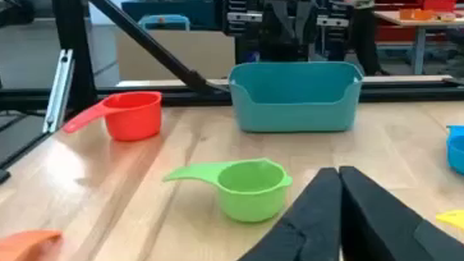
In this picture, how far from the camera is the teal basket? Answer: Approximately 66.7 centimeters
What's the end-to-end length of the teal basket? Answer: Approximately 17.6 centimeters
